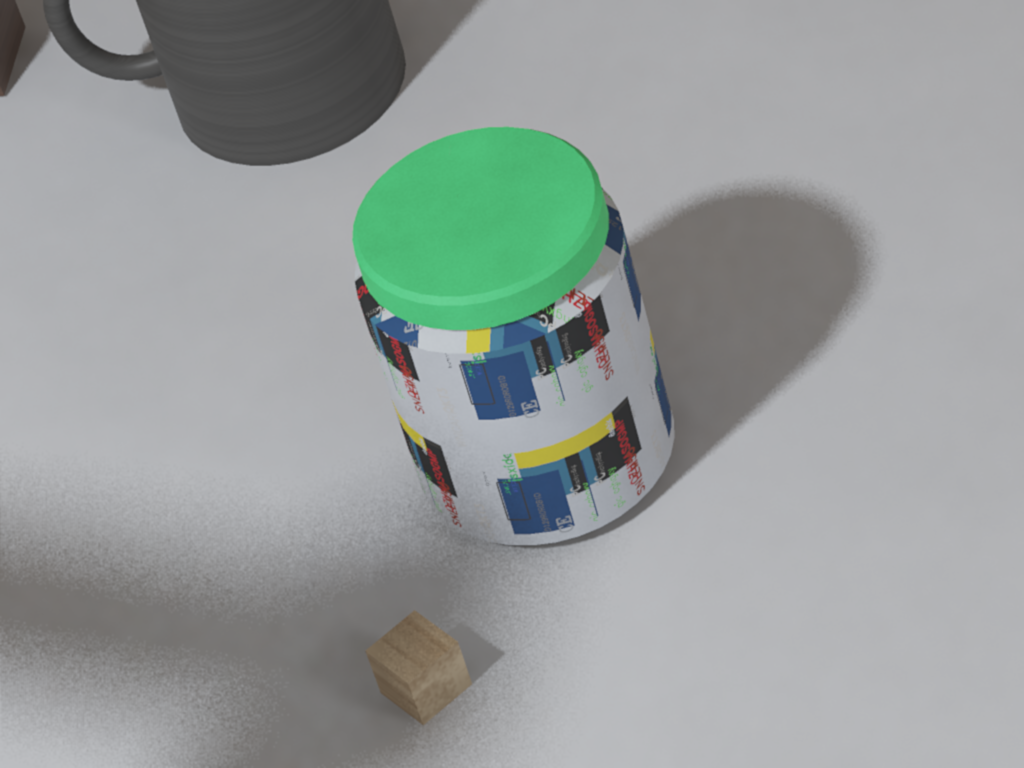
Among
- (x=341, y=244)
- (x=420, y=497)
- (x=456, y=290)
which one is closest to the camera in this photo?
(x=456, y=290)

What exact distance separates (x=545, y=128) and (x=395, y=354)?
0.726 ft

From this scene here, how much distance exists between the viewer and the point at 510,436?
122.3 cm

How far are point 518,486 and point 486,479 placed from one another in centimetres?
1.1

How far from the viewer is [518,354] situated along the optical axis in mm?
1197

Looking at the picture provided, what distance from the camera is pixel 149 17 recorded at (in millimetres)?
1403

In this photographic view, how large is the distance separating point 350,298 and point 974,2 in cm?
25.9

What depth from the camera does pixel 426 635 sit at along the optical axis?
122.1cm

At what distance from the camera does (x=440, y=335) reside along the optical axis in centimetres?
119.9

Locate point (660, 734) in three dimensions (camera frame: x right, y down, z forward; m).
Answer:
(0.047, 0.111, 1.201)

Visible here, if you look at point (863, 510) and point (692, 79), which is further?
point (692, 79)

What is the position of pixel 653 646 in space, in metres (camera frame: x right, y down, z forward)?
(0.046, 0.085, 1.227)

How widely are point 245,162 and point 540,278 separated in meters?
0.28

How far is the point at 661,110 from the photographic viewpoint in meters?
1.41

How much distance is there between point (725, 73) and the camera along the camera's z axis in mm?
1414

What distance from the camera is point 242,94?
1.41m

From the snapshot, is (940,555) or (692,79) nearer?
(940,555)
